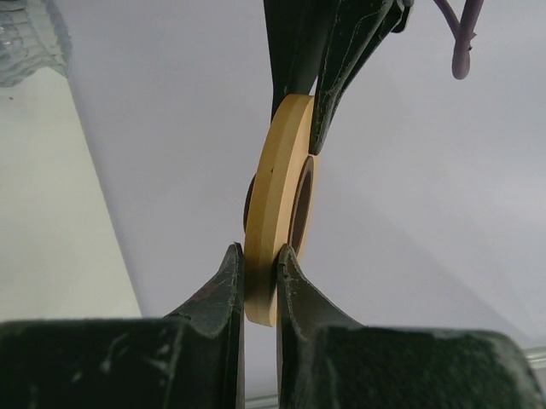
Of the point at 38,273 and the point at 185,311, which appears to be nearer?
the point at 185,311

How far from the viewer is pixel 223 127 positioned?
0.603 meters

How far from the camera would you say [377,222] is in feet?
2.141

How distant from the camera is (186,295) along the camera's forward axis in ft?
2.324

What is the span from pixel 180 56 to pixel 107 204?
0.306 metres

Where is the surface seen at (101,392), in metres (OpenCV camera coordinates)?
(-0.015, 0.016, 0.029)

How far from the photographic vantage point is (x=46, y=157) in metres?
0.472

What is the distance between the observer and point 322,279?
69.6 centimetres

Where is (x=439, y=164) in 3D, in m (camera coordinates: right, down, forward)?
(0.310, -0.080, 0.616)

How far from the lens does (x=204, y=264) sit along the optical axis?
688 mm

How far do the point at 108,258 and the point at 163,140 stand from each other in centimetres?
23.6

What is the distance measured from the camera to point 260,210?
0.408 feet

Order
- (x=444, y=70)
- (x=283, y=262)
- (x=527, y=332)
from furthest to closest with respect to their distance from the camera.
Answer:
(x=527, y=332), (x=444, y=70), (x=283, y=262)

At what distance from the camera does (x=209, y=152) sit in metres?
0.615

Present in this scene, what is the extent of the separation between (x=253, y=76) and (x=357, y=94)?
18.1 cm

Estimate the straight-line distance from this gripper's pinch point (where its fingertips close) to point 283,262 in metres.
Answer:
0.031

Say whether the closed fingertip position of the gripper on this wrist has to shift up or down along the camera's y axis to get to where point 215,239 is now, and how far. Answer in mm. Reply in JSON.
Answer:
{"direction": "down", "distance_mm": 45}

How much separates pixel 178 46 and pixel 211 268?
0.421 meters

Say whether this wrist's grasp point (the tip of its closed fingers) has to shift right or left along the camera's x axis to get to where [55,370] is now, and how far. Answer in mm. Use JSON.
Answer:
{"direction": "left", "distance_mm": 16}

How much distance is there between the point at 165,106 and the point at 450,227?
590 millimetres

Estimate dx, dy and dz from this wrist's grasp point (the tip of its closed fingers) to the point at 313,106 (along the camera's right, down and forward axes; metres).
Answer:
(0.023, -0.068, 0.009)

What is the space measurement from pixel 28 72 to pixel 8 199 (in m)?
0.155

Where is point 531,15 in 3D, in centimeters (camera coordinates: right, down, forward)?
(42.0, -31.2, 54.0)

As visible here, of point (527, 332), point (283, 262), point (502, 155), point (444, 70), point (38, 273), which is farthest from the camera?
point (527, 332)

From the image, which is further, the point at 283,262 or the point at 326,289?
the point at 326,289

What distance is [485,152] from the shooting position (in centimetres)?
61.2

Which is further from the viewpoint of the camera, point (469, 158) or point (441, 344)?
point (469, 158)
